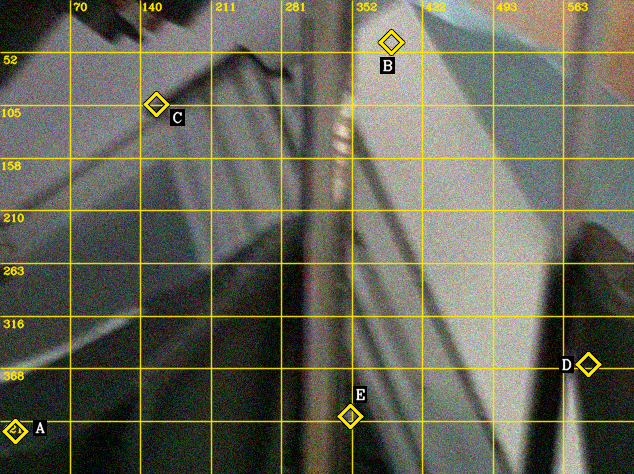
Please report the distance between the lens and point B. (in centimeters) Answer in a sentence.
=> The depth of point B is 70.4 centimeters.
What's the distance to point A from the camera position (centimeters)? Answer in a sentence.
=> Point A has a depth from the camera of 7.7 centimeters.
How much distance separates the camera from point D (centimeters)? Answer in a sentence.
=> Measured from the camera, point D is 12.6 centimeters away.
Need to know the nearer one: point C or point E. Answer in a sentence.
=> The nearer to the camera, of point C and point E, is point E.
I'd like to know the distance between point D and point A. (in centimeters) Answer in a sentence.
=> A straight line from point D to point A would be 7.5 centimeters long.
